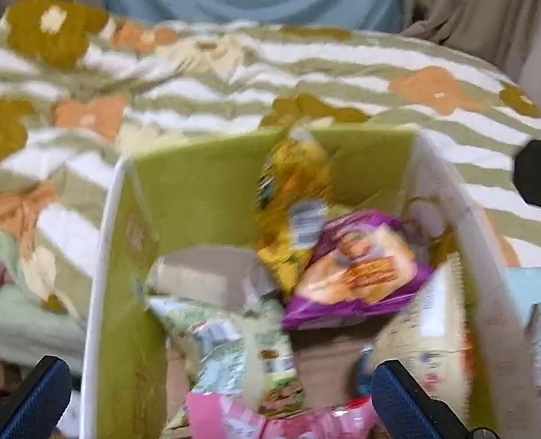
The segment joining the spot at (462, 167) and the green-lined box @ (132, 367) has a length of 0.782 meters.
Looking at the green-lined box @ (132, 367) and the spot at (278, 39), the camera sits closer to the green-lined box @ (132, 367).
The spot at (257, 319) appears at a camera distance of 0.229 meters.
Along the camera's viewing axis, the spot at (257, 176) is 0.296 meters out.
In camera coordinates, the spot at (373, 23) has a depth of 1.327 meters.
